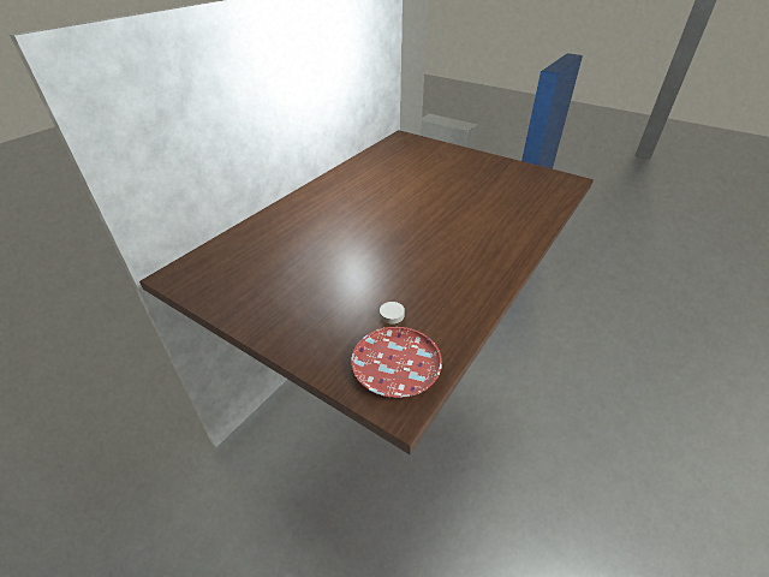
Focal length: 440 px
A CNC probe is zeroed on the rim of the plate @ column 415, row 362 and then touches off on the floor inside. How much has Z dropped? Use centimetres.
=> Roughly 1.2 centimeters.
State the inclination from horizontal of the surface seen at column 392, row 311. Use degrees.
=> Roughly 1 degree.
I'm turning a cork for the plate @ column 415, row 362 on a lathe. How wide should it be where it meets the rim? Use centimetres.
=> Roughly 18.2 centimeters.
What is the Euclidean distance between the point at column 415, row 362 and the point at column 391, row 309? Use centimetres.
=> Roughly 15.7 centimeters.
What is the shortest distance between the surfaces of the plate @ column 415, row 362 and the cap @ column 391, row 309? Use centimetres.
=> Roughly 2.3 centimeters.
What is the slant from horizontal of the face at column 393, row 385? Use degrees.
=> Roughly 0 degrees.
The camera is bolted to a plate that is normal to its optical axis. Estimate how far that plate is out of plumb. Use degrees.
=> Roughly 41 degrees.
